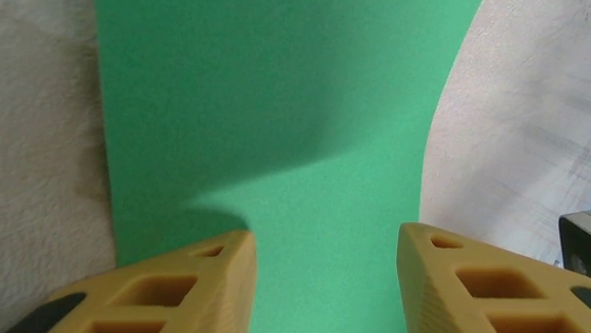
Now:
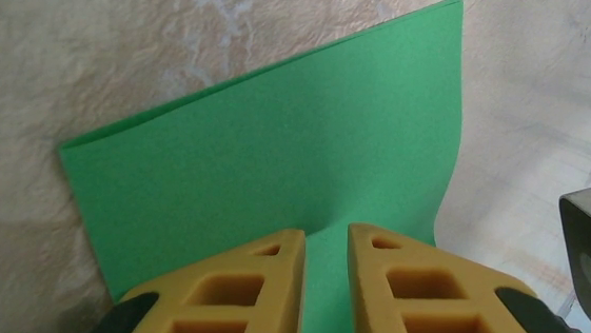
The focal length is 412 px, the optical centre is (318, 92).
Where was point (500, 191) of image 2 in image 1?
[493, 155]
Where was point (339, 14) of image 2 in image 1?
out of view
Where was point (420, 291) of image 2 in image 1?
on the gripper
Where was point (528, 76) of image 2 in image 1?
[531, 39]
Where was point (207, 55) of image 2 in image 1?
out of view
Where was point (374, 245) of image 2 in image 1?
on the gripper
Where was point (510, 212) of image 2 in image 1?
[499, 180]
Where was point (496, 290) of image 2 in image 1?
on the gripper
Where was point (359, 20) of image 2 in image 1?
out of view
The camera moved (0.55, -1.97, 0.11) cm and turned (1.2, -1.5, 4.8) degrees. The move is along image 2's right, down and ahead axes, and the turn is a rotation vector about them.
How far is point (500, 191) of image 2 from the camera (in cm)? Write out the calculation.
Same point in image 1: (493, 155)
Lens distortion: small
Corrected for the turn = (493, 155) rotated by (-1.2, 1.5, -4.8) degrees = (512, 149)
Disparity in y = 149 - 191 = -42 px
Pixels from centre = 149 - 92 = 57 px
Depth = (focal length * move down - pixels from centre * move ahead) / disparity = (412 * (-1.97) - 57 * 0.11) / (-42) = (-811.64 - 6.27) / (-42) = -817.91 / (-42) = 19.5 cm
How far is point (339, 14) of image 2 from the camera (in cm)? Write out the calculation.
Same point in image 1: out of view, so can't triangulate
Estimated depth ~ 8.0 cm
